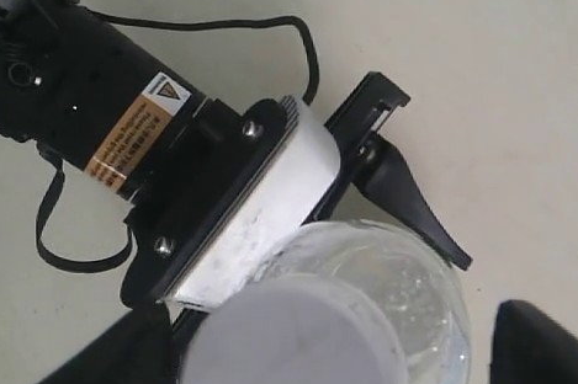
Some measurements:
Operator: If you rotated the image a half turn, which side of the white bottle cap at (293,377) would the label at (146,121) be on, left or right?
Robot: Right
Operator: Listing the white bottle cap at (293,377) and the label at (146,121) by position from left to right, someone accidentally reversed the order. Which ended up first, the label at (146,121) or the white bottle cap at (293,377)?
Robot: The white bottle cap
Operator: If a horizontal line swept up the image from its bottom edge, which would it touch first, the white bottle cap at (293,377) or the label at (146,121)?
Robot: The white bottle cap
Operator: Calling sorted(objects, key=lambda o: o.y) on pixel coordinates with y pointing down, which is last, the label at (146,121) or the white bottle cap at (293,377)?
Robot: The white bottle cap
